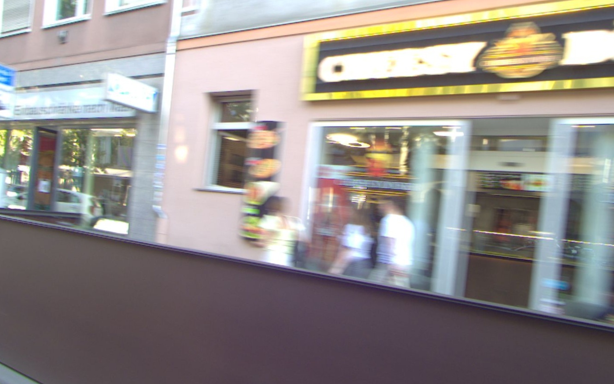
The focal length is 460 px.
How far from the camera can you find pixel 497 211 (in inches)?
405

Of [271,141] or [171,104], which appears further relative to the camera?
[171,104]

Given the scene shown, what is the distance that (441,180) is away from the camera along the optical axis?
42.1 ft

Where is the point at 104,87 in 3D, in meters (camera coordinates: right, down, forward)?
(-3.67, -1.80, 8.37)

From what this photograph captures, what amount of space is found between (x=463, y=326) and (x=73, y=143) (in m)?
33.0

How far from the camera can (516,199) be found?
10.6m

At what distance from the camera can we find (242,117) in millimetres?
10442

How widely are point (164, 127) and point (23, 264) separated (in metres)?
5.66

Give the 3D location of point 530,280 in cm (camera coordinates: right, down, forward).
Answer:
(384, 147, 790)

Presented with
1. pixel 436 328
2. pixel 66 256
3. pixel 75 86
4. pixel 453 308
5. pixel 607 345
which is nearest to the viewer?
pixel 607 345

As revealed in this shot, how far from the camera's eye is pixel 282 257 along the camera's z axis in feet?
17.8

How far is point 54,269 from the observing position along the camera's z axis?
3.42 meters

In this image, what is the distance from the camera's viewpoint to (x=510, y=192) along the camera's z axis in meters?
9.67

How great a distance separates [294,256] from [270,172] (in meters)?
2.58

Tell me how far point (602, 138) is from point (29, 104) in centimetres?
1203

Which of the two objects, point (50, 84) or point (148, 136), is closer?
point (148, 136)

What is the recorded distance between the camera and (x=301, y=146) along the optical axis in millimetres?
7495

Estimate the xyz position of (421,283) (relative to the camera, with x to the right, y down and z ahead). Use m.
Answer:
(1.61, 1.24, 6.41)

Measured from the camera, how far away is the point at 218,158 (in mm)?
9231

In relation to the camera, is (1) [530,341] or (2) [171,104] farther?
(2) [171,104]

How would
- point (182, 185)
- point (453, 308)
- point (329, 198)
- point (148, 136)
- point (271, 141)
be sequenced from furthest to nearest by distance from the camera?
1. point (148, 136)
2. point (182, 185)
3. point (271, 141)
4. point (329, 198)
5. point (453, 308)

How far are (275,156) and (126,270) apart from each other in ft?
15.6

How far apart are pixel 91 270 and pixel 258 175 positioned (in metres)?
4.67
